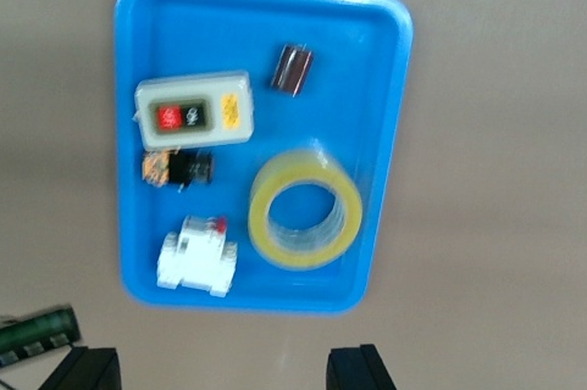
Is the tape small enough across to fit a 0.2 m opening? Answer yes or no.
Yes.
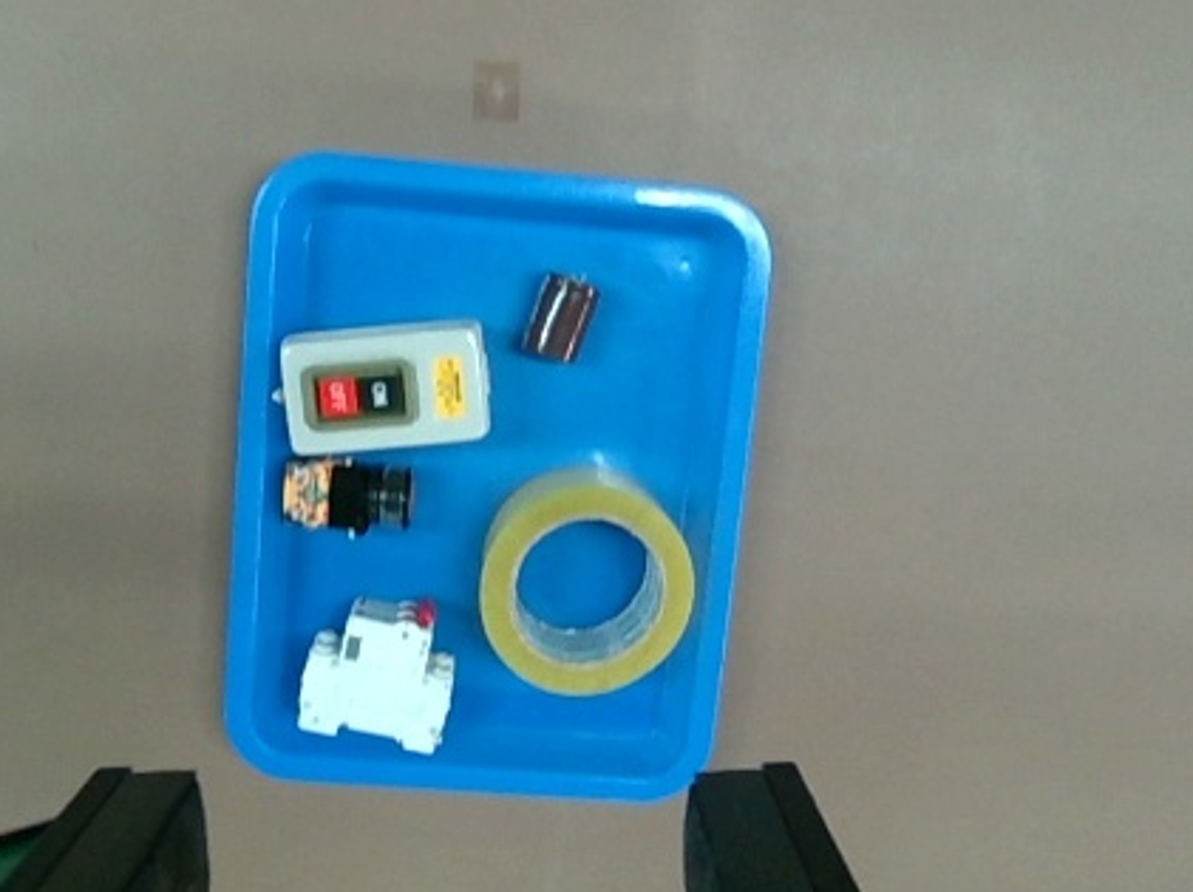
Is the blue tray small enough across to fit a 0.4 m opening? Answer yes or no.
Yes.
